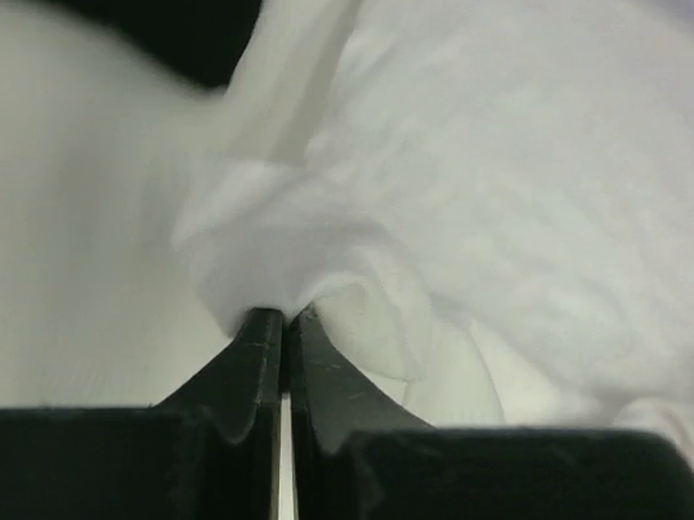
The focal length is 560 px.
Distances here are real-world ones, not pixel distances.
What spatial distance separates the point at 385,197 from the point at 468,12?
0.658 ft

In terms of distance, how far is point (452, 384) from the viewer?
0.419 m

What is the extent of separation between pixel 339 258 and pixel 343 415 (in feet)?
0.266

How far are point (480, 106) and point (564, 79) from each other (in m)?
0.111

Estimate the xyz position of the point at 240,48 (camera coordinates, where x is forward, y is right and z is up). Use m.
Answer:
(0.373, -0.074, 0.146)

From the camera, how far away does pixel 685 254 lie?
0.572 m

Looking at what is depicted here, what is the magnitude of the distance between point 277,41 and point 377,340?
29.8 centimetres

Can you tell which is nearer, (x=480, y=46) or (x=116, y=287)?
(x=116, y=287)

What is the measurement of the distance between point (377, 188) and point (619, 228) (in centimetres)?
25.4

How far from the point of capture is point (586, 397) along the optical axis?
0.481 metres

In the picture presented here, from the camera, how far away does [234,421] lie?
0.236 feet

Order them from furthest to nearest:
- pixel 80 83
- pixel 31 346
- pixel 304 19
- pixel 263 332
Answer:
pixel 304 19
pixel 80 83
pixel 31 346
pixel 263 332

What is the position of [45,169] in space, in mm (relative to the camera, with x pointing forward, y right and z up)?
(313, -181, 54)

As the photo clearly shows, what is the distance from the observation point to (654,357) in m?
0.527

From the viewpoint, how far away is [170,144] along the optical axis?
35.1 centimetres

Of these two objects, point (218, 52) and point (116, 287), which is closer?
point (116, 287)

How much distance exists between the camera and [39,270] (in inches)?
11.96

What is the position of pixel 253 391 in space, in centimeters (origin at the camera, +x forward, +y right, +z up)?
(8.5, -1.5, -2.0)

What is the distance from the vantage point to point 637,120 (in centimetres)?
57.4

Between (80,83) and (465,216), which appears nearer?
(80,83)

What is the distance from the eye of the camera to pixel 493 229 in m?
0.465

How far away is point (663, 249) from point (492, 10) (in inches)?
10.83

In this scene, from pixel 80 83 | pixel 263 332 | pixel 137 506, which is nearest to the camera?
pixel 137 506
